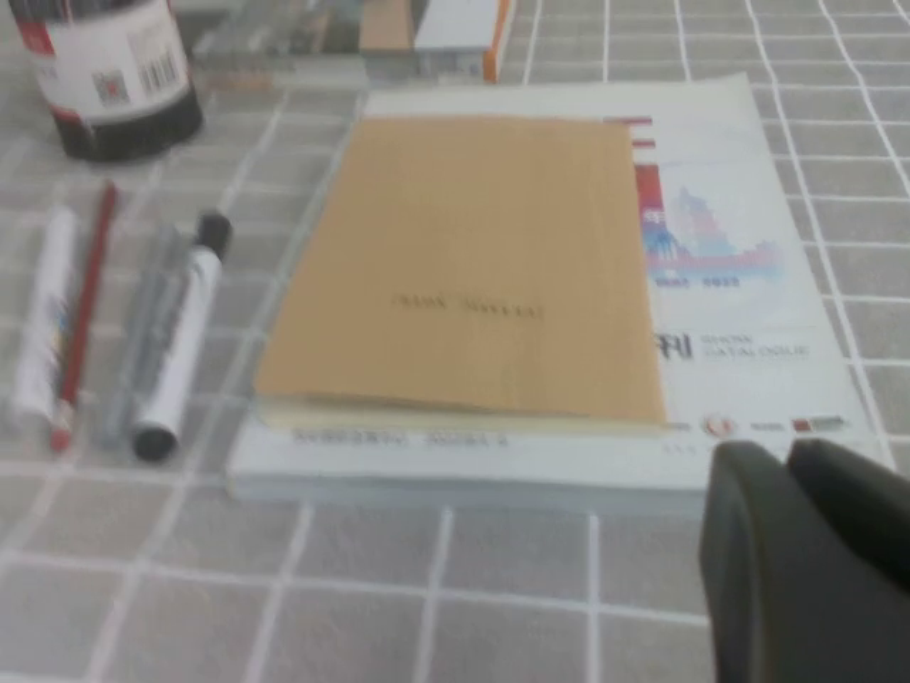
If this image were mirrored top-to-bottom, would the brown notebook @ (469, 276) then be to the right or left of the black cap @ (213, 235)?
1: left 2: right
2
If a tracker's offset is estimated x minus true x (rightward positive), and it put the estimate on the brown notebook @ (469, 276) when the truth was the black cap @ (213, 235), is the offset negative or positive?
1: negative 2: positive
2
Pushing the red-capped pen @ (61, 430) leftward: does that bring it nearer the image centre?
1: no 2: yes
1
